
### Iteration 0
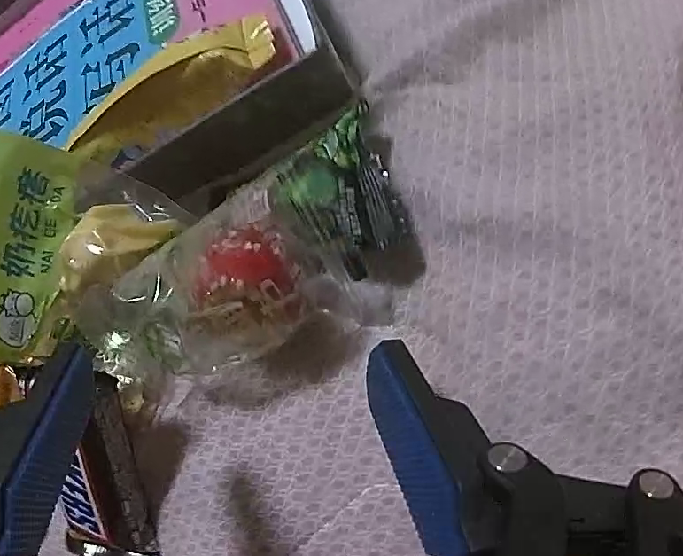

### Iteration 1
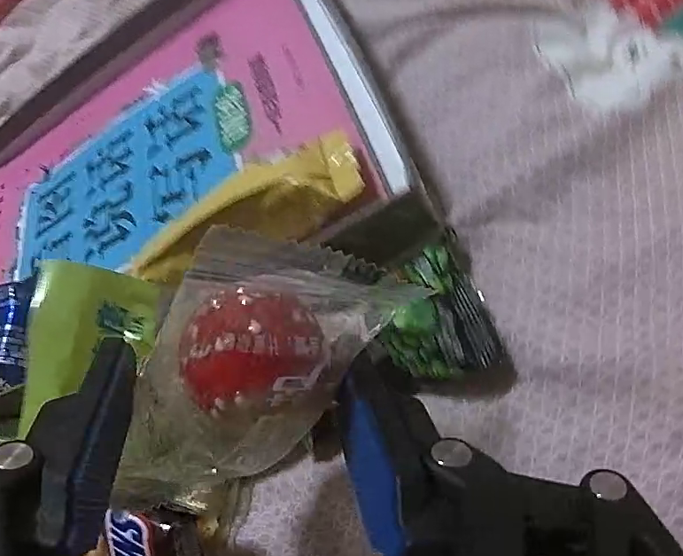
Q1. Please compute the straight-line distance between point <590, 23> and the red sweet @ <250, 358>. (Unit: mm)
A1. 199 mm

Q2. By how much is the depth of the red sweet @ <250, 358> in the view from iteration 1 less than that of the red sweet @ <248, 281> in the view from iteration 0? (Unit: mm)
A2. 32 mm

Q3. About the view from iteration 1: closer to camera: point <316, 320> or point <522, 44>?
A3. point <316, 320>

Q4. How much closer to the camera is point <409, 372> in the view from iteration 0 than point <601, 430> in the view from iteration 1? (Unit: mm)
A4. 23 mm

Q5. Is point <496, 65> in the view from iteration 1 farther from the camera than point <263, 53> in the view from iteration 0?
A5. yes

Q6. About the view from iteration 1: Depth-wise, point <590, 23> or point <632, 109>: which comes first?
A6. point <632, 109>

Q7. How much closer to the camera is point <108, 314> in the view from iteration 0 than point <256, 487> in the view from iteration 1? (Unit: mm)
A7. 28 mm

